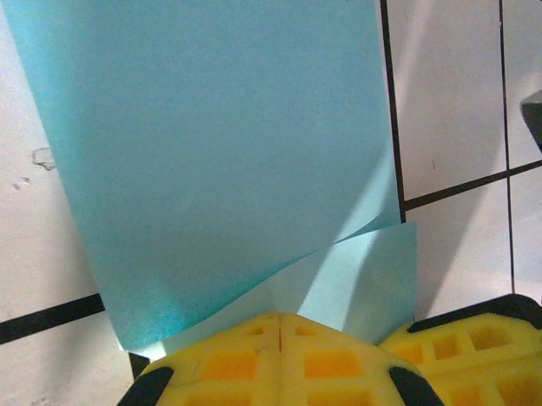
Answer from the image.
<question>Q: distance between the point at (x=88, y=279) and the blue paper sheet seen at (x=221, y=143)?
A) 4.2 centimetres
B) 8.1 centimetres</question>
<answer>A</answer>
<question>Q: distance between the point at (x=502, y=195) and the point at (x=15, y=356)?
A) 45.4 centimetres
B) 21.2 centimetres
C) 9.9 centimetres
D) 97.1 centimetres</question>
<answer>B</answer>
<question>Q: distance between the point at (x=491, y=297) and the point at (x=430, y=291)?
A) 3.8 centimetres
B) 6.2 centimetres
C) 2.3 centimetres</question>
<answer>B</answer>
